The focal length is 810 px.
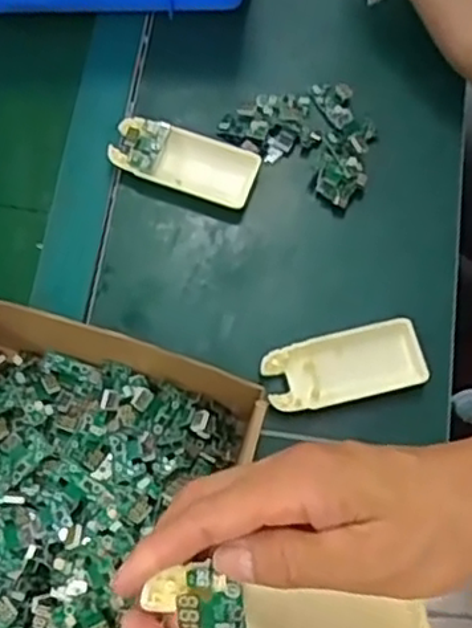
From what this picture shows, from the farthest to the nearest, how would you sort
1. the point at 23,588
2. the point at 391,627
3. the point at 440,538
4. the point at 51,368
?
the point at 51,368 → the point at 23,588 → the point at 391,627 → the point at 440,538

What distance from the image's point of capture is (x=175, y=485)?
492 millimetres

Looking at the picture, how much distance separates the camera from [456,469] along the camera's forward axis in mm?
281

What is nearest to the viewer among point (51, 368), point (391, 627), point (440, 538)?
point (440, 538)

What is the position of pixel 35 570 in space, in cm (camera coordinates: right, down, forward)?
(-11.7, 14.9, 46.4)

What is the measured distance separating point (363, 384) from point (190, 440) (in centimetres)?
12.4

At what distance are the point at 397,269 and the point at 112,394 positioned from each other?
0.22 m

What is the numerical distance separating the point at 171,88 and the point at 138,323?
7.95 inches

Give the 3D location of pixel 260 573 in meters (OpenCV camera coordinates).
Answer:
(0.008, 0.092, 0.285)

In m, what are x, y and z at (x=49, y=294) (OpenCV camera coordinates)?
(-0.133, -0.013, 0.574)

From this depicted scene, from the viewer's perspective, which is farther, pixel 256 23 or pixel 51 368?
pixel 256 23

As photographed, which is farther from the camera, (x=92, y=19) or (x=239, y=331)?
(x=92, y=19)

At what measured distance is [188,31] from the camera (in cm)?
65.3

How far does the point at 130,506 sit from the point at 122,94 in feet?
1.09

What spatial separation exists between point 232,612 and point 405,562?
6.4cm

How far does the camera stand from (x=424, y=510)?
0.27 m

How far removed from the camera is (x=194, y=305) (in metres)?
0.56

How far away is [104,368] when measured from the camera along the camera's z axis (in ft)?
1.71

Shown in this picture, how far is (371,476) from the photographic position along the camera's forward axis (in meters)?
0.28

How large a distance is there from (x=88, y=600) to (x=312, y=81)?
417mm

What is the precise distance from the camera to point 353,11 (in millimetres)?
670

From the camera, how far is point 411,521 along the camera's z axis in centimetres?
26.7

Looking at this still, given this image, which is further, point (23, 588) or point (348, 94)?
point (348, 94)
